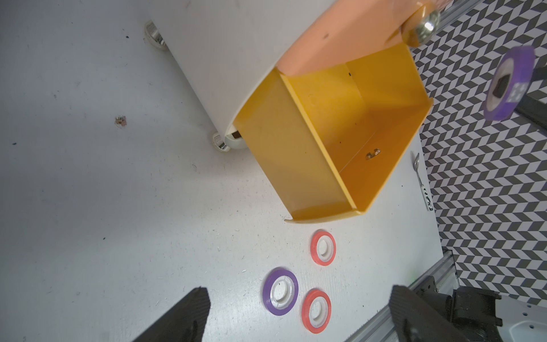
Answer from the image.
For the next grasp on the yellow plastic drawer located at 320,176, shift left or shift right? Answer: Right.
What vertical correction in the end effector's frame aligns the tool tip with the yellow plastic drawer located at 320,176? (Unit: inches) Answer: Up by 1.4 in.
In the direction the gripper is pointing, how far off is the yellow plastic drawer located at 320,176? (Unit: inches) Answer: Roughly 1.9 in.
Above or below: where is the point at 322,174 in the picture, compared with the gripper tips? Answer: Above.
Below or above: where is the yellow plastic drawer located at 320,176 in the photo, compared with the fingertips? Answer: Above.
